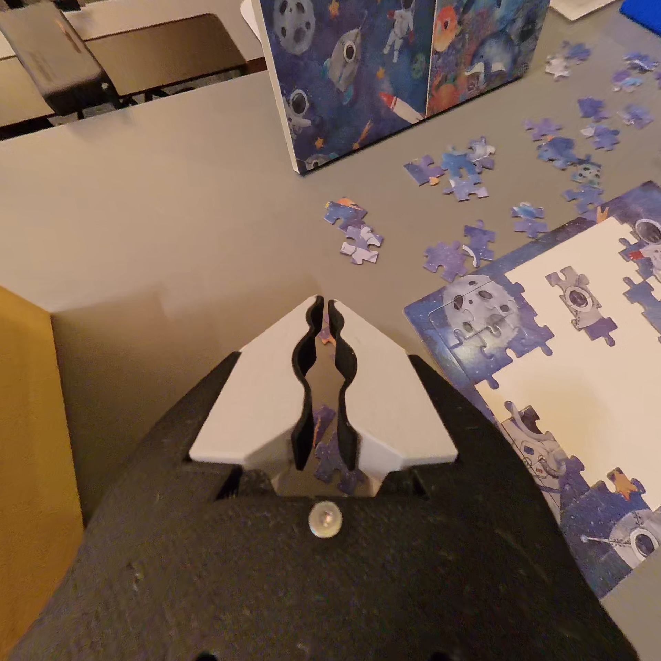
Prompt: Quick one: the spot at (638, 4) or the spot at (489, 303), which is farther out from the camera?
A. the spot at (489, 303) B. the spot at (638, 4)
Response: B.

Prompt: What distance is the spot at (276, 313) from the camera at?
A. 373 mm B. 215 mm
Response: B.

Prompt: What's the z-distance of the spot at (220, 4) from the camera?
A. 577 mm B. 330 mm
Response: B.

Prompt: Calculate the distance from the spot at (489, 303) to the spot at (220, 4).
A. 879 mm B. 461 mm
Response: B.

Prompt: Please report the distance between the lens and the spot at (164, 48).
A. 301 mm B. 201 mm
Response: A.

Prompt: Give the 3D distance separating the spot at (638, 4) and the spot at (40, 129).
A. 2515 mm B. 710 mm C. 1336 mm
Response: B.

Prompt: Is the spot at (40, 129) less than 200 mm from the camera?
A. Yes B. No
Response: B.

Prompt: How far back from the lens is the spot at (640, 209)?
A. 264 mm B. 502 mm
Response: A.

